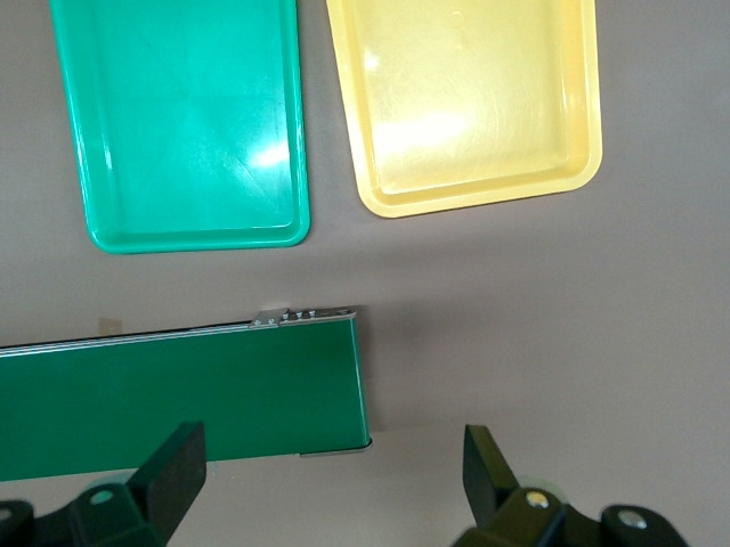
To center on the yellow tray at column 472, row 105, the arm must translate right.
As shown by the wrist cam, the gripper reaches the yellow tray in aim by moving up.
